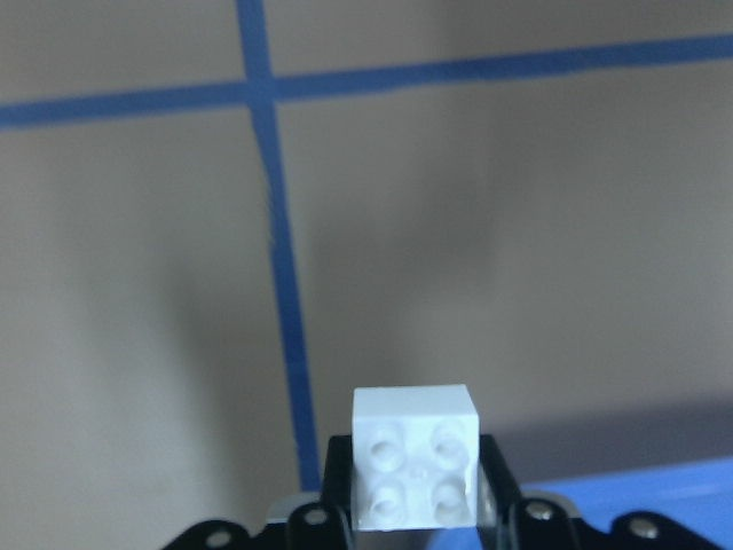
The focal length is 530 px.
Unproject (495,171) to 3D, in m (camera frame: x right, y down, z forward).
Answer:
(0.051, -0.043, 0.216)

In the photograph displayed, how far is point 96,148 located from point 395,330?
5.45 inches

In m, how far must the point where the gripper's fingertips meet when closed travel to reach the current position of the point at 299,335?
0.084

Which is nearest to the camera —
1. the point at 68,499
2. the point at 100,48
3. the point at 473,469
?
the point at 473,469

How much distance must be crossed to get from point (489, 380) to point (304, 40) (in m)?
0.160

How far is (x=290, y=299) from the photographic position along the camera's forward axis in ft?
0.725

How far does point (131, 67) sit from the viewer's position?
199 mm

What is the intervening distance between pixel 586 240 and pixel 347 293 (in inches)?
4.08

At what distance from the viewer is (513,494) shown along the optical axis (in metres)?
0.121

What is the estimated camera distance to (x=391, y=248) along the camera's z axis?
0.219 meters

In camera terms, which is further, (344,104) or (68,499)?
(68,499)

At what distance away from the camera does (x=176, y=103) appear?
0.665 feet

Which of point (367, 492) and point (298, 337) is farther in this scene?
point (298, 337)

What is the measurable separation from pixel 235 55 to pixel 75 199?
84 mm

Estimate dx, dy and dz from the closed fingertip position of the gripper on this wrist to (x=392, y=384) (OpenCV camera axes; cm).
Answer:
(-0.3, -1.1, 7.2)

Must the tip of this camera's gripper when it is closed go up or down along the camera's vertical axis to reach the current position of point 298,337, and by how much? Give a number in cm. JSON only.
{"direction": "up", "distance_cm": 3.2}

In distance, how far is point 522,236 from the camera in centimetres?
22.2

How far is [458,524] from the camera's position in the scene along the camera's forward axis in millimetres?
138

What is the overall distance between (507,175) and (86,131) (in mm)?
165

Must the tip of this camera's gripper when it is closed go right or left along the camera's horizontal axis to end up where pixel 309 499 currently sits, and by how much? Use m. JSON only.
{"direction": "left", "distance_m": 0.027}

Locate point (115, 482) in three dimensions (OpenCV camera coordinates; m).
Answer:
(-0.112, 0.090, 0.233)

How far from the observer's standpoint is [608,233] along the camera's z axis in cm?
22.5

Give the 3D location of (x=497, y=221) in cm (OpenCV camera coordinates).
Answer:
(5.3, -2.3, 22.0)

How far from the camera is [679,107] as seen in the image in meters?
0.216

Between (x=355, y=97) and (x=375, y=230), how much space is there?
0.052 m

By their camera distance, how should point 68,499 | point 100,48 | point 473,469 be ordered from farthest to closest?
1. point 68,499
2. point 100,48
3. point 473,469

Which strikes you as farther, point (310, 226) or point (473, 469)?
point (310, 226)
